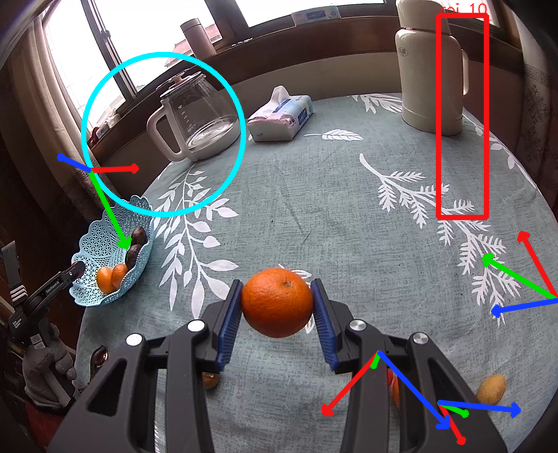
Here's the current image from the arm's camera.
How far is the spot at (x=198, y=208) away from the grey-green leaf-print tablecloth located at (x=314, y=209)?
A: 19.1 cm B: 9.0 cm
A: 19.1 cm

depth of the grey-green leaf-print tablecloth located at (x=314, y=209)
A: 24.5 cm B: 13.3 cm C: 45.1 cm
A: 24.5 cm

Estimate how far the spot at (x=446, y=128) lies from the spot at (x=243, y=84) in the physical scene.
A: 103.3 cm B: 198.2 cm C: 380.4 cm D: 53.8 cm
D: 53.8 cm

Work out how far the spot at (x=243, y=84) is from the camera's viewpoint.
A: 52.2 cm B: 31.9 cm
A: 52.2 cm

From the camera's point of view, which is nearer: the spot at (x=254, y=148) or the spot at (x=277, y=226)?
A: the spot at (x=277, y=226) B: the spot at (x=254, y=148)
A: the spot at (x=277, y=226)

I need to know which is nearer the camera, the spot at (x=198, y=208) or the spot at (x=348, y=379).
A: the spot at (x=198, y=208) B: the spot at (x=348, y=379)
B: the spot at (x=348, y=379)

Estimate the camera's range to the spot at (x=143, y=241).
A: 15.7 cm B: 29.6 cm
B: 29.6 cm

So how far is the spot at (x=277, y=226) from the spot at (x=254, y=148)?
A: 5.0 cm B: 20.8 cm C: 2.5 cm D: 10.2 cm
B: 20.8 cm

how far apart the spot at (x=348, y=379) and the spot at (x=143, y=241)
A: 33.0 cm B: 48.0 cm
A: 33.0 cm

